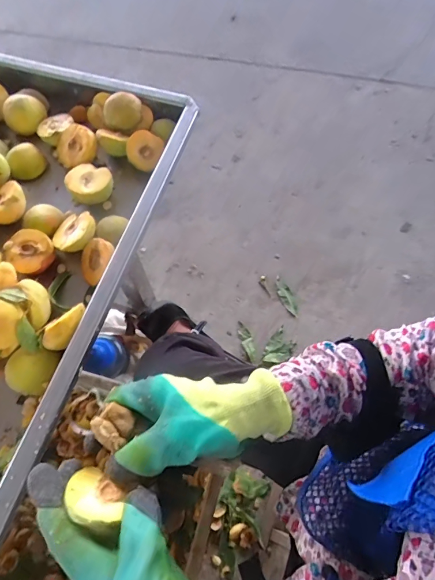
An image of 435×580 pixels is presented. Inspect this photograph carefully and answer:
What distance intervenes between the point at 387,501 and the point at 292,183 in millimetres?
998

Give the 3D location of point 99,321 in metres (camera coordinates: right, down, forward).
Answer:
(-0.138, 0.037, 0.430)

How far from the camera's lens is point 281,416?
0.975 ft

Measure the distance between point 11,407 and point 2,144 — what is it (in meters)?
0.407

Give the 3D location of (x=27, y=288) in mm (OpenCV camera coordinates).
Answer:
(-225, -2, 437)

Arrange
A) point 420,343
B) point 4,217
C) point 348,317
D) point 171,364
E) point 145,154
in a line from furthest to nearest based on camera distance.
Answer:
point 348,317
point 145,154
point 4,217
point 171,364
point 420,343

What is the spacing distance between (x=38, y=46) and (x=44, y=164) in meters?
1.157

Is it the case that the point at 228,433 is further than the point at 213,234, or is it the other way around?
the point at 213,234

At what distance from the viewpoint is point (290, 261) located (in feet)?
3.226

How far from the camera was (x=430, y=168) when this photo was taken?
1132 mm

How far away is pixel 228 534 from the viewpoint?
0.720m

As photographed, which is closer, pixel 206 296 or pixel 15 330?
pixel 15 330

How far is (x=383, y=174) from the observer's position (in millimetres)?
1132

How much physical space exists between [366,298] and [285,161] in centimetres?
51.0

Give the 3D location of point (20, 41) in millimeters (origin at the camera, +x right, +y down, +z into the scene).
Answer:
(-747, -942, 1398)

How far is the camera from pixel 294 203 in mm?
1083

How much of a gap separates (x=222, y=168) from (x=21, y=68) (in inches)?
24.50

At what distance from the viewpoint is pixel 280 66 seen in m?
1.354

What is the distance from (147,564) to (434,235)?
109.2 cm

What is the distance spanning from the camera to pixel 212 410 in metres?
0.280

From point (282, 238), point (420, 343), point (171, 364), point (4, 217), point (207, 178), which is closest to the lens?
point (420, 343)

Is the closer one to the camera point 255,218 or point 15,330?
point 15,330

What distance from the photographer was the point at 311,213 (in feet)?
3.515
